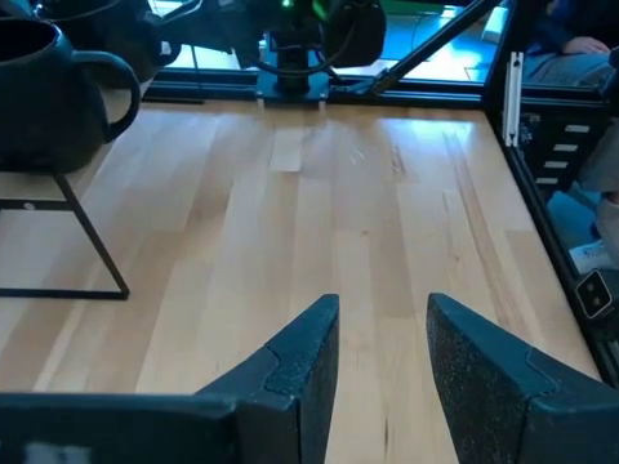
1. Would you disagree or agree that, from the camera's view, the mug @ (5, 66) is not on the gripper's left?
Disagree.
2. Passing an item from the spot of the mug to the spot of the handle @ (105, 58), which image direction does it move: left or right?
Right.
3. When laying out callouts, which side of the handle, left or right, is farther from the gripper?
Left.
